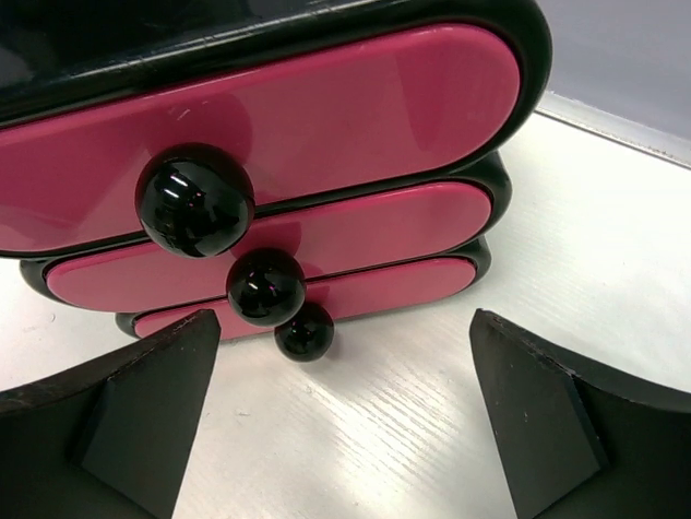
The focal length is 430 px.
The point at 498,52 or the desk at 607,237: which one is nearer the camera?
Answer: the point at 498,52
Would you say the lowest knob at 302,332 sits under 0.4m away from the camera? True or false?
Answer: true
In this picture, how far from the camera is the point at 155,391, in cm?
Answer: about 10.2cm
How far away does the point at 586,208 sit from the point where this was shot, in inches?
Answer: about 10.2in
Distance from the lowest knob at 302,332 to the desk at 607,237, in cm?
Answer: about 18.5cm
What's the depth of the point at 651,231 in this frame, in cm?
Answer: about 24.7cm
